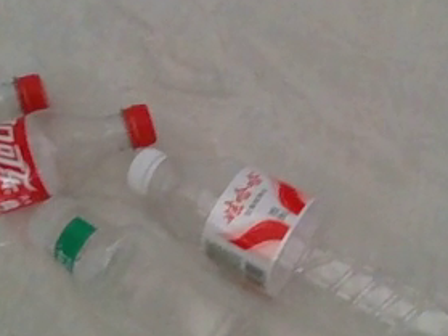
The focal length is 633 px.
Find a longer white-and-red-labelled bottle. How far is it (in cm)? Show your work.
Location: (262, 227)
Opposite edges: (271, 295), (317, 201)
Span in the image = √((317 - 271)² + (295 - 201)²) = 105 px
True span ≈ 6.2 cm
Distance = focal length × true span / span in the image = 633 × 6.2 / 105 = 37.4 cm
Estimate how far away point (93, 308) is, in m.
0.418
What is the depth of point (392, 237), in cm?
41.9
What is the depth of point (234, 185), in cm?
37.9
